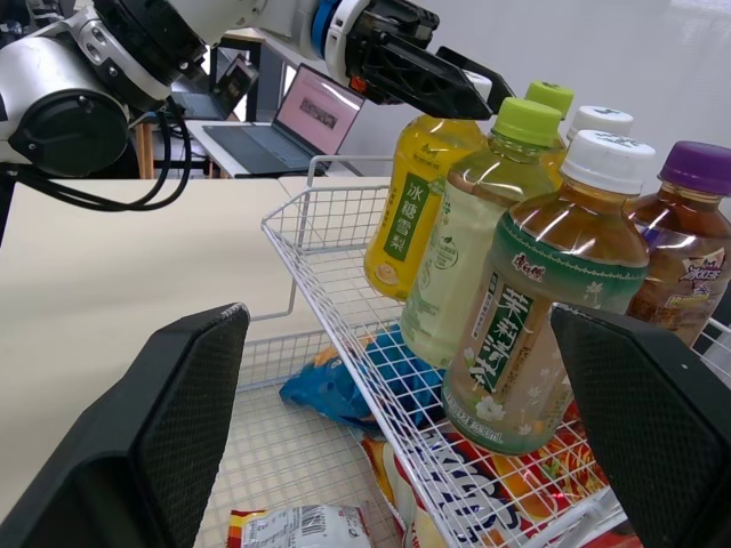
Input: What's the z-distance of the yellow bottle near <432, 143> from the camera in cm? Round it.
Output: 27
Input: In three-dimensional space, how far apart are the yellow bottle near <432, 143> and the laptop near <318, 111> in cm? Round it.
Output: 113
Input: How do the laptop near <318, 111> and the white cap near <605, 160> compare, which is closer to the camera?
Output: white cap
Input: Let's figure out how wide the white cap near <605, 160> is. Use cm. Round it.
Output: 3
